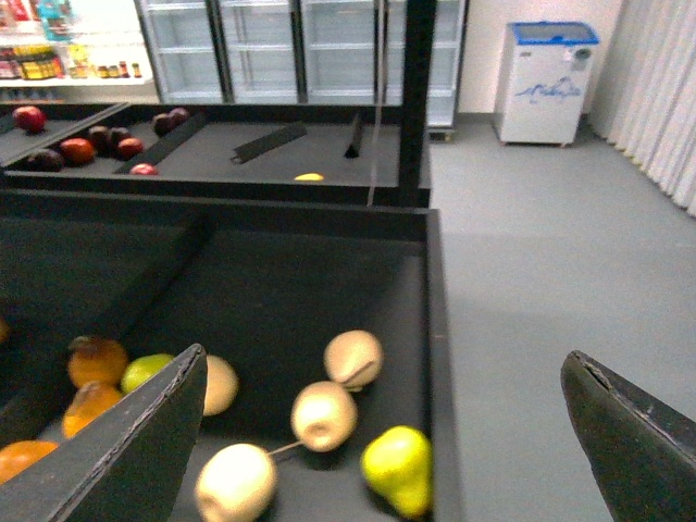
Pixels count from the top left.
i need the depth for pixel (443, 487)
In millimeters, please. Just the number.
413
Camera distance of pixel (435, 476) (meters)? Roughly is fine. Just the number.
0.43
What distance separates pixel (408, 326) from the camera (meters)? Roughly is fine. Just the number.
0.71
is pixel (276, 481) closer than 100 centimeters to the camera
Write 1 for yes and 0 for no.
1
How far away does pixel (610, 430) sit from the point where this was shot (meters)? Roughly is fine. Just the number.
0.08
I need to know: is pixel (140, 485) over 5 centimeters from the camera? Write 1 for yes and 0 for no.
1
